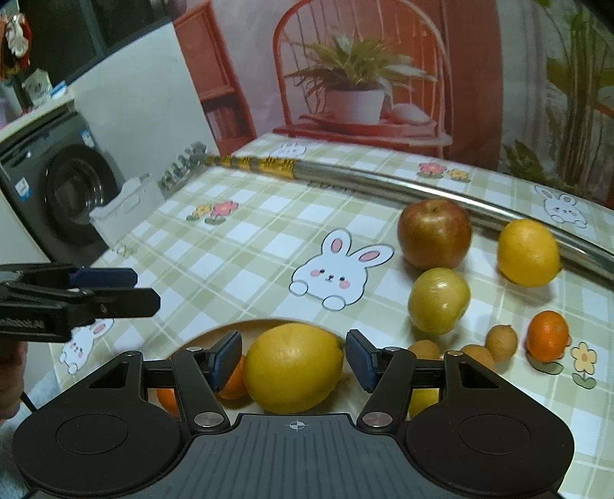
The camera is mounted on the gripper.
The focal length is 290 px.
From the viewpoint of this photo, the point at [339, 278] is 258 millimetres away.
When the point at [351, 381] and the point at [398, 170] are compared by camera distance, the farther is the point at [398, 170].
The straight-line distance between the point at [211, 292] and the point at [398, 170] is 295 millimetres.
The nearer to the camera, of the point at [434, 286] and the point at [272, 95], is the point at [434, 286].
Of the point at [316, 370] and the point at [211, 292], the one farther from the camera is the point at [211, 292].
